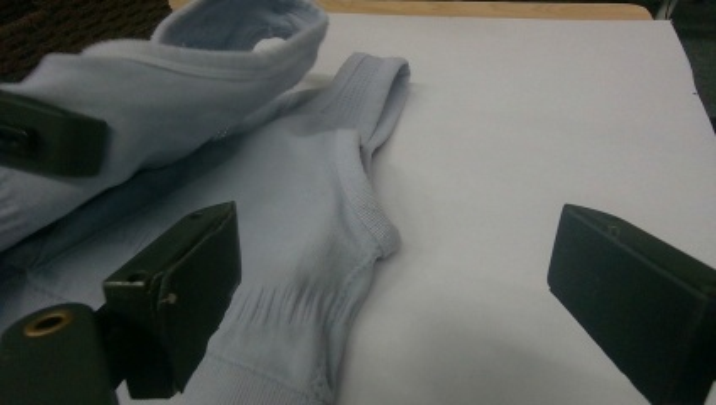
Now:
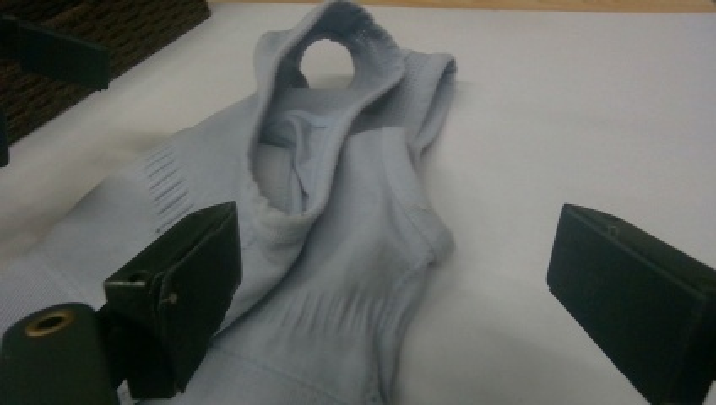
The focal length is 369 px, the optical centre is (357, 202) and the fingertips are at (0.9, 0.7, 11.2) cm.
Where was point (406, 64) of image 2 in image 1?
[361, 67]
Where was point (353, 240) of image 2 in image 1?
[303, 238]
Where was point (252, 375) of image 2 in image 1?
[208, 366]
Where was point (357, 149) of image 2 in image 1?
[308, 150]
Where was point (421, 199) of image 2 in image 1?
[371, 199]
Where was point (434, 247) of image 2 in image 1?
[382, 244]
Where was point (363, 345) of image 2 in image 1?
[312, 334]
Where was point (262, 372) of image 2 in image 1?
[217, 363]
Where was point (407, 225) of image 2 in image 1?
[357, 223]
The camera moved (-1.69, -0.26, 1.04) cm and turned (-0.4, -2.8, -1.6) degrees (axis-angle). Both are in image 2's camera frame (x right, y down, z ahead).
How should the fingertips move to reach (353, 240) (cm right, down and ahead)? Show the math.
Same point in image 1: (303, 238)
Lens distortion: small
Corrected for the turn = (303, 238) rotated by (0.4, 2.8, 1.6) degrees = (320, 234)
Parallax in x = 320 − 353 = -33 px
Pixels from centre = 320 − 357 = -37 px
Depth = (focal length × move right − pixels from centre × move ahead) / parallax = (369 × (-1.69) − (-37) × 1.04) / (-33) = (-623.61 − (-38.48)) / (-33) = -585.13 / (-33) = 17.7 cm
Right of the camera = (x − centre x) × depth / focal length = (353 − 357) × 17.7 / 369 = -0.2 cm
Down from the camera = (y − centre y) × depth / focal length = (240 − 202) × 17.7 / 369 = 1.8 cm
From the fingertips = (right, down, depth) − fingertips = (-0.2, 1.8, 17.7) − (0.9, 0.7, 11.2) = (-1.1, 1.1, 6.5) cm
Between the fingers? no
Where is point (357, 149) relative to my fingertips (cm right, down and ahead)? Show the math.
Same point in image 1: (308, 150)
Lens distortion: small
Corrected for the turn = (308, 150) rotated by (0.4, 2.8, 1.6) degrees = (328, 147)
Parallax in x = 328 − 357 = -29 px
Pixels from centre = 328 − 357 = -29 px
Depth = (focal length × move right − pixels from centre × move ahead) / parallax = (369 × (-1.69) − (-29) × 1.04) / (-29) = (-623.61 − (-30.16)) / (-29) = -593.45 / (-29) = 20.5 cm
Right of the camera = (x − centre x) × depth / focal length = (357 − 357) × 20.5 / 369 = 0.0 cm
Down from the camera = (y − centre y) × depth / focal length = (149 − 202) × 20.5 / 369 = -2.9 cm
From the fingertips = (right, down, depth) − fingertips = (0.0, -2.9, 20.5) − (0.9, 0.7, 11.2) = (-0.9, -3.6, 9.3) cm
Between the fingers? no
